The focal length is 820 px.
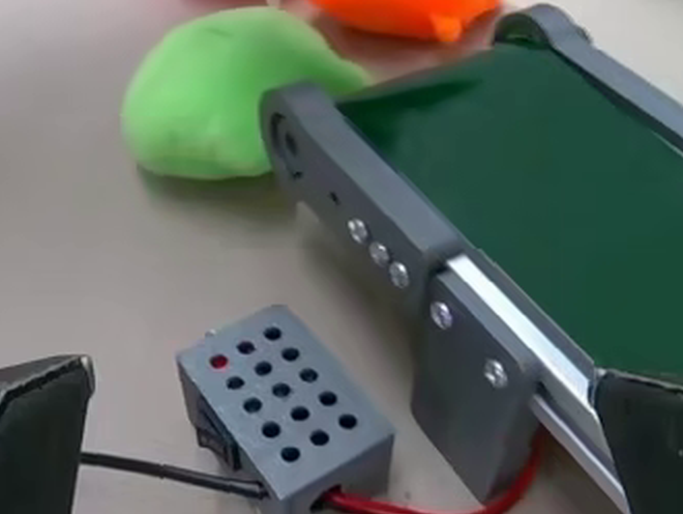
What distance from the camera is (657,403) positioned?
88mm

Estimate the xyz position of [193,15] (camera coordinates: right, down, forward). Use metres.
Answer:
(-0.079, -0.127, 0.446)

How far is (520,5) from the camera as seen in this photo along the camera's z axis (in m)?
0.455

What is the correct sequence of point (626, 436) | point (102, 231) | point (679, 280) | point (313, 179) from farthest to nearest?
point (102, 231) → point (313, 179) → point (679, 280) → point (626, 436)

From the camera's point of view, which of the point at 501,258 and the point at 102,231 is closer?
the point at 501,258

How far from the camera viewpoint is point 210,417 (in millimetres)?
234

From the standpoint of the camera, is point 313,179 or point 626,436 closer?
point 626,436

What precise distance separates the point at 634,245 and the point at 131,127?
0.650 feet

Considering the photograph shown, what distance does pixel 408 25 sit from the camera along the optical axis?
1.352 feet

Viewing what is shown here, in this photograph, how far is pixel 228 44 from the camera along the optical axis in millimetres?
338

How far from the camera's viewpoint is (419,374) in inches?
10.02

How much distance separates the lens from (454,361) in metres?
0.235

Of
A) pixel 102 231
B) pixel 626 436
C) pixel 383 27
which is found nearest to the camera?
pixel 626 436

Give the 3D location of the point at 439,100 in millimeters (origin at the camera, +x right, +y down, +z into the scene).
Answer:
(33, -52, 289)

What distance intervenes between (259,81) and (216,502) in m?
0.164

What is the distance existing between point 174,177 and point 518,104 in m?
0.144

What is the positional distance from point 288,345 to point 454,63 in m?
0.127

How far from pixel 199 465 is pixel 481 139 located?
137 millimetres

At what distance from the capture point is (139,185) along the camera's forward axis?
0.344 meters

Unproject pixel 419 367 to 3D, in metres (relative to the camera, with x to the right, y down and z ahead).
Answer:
(0.024, 0.034, 0.253)

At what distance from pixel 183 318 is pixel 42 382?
0.703 ft

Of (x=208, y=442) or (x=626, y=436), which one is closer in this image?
(x=626, y=436)

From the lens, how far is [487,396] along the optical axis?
0.225 m
